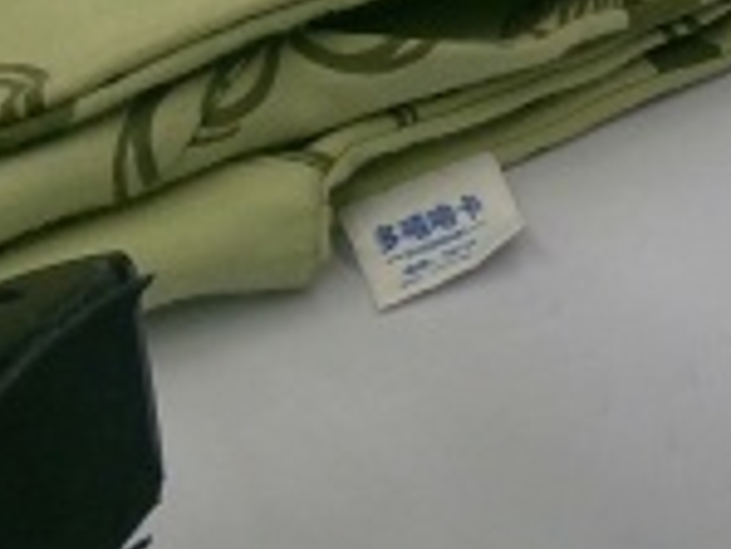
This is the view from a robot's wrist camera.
Give the depth of the spot at pixel (718, 482) relative to the camera. Answer in meters. Round it. Return JSON.
Answer:
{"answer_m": 0.13}
How far into the scene is the spot at pixel (26, 389), counting from the camera (meters)? Round it. Return JSON.
Answer:
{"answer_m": 0.08}
From the viewpoint of this shot, is the spot at pixel (669, 531) under 0.06 m away? Return JSON.
Answer:
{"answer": false}
